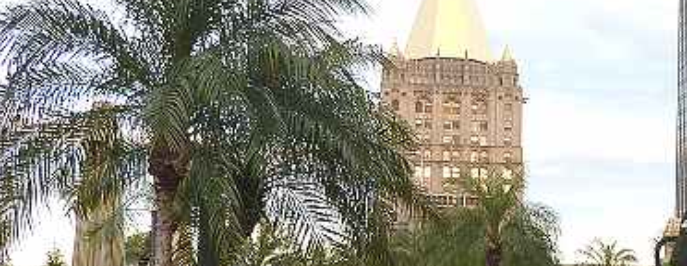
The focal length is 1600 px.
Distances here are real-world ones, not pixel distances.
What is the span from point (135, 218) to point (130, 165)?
273 inches

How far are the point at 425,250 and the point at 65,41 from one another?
26435 millimetres

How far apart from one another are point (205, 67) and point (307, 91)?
4.89 feet

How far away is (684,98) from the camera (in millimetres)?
24245

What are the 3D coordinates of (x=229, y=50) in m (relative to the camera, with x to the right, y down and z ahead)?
(-1.06, -0.77, 15.28)

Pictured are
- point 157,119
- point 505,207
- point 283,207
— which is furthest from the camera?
point 505,207

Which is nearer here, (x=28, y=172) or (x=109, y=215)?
(x=28, y=172)

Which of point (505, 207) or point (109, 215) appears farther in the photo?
point (505, 207)

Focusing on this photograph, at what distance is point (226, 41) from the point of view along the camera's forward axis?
15.6 metres

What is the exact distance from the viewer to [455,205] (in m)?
44.3

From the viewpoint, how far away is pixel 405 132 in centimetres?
1764

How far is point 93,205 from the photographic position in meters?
15.1

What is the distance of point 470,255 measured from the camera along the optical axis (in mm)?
41315

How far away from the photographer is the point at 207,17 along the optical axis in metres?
15.6

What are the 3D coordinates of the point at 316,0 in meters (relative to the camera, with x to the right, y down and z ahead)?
(-0.27, -1.34, 16.39)

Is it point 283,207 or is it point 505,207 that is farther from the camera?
point 505,207

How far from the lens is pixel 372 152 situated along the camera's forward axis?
53.8 ft

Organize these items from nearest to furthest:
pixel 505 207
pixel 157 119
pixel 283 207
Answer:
pixel 157 119, pixel 283 207, pixel 505 207

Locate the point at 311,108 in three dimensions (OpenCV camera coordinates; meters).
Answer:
(-0.31, -0.24, 15.82)

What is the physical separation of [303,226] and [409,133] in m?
1.93

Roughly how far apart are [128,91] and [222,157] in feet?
4.14

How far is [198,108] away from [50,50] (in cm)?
158

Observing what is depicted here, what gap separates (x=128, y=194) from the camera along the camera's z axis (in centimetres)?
1566
